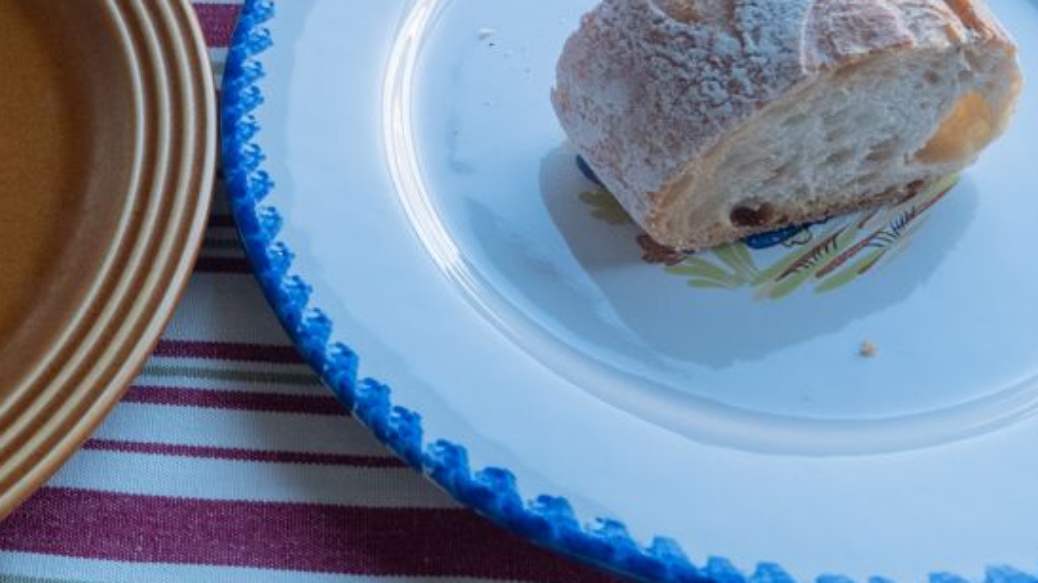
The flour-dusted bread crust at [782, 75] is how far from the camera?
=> 367 mm.
